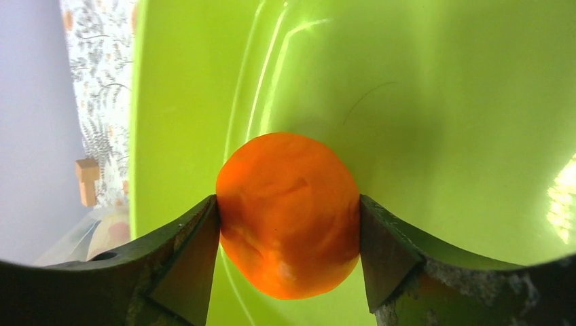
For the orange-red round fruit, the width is 2.5 inches.
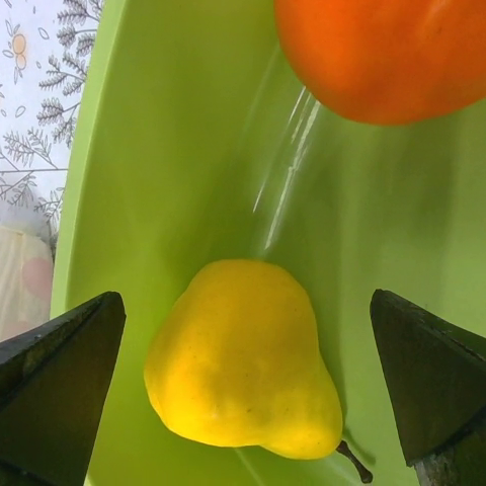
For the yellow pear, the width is 2.6 inches.
